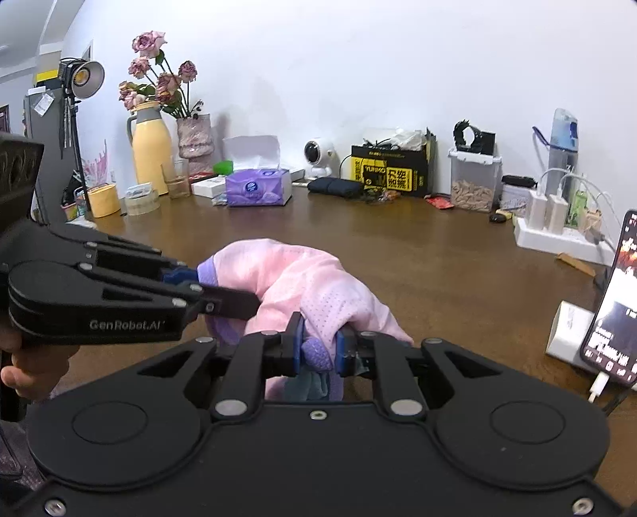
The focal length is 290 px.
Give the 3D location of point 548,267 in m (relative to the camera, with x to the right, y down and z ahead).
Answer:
(0.348, 0.027, 0.352)

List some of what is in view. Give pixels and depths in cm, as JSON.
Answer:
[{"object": "yellow jug", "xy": [151, 147], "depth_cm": 78.9}, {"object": "purple tissue box", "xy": [257, 187], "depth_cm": 63.5}, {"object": "power strip", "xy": [558, 239], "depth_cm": 37.4}]

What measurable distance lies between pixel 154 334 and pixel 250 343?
0.05 metres

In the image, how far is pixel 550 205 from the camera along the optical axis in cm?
38.2

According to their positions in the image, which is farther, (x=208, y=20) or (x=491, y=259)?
(x=208, y=20)

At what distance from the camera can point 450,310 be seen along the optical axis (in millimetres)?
295

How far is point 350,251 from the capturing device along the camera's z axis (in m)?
0.44

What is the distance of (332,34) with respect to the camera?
2.179ft

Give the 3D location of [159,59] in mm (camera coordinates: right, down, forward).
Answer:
(-462, -552, 637)

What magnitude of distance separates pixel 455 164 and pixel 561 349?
1.548ft

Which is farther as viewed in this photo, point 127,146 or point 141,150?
point 127,146

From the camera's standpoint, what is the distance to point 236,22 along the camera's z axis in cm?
78.5

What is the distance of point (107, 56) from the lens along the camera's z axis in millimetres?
1332

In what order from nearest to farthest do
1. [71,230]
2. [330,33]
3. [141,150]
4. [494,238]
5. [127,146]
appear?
[71,230] < [494,238] < [330,33] < [141,150] < [127,146]

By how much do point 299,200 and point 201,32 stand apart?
87.2cm

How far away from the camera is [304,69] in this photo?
0.76m

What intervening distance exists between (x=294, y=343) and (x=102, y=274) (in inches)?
3.51

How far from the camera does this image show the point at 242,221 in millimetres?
574
